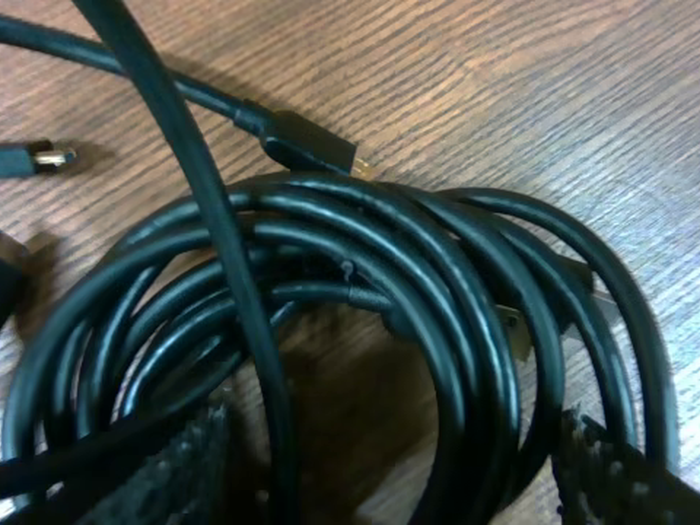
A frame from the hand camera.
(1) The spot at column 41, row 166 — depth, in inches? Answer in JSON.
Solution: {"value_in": 4.7}
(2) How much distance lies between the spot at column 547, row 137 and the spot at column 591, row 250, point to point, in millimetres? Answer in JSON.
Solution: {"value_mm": 46}
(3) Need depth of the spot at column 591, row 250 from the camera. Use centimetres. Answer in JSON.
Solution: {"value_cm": 9.3}
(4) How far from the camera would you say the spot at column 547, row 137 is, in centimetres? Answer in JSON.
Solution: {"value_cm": 12.6}
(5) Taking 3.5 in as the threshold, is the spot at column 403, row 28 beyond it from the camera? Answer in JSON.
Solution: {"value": true}
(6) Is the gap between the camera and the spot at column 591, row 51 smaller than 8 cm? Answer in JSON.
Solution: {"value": false}
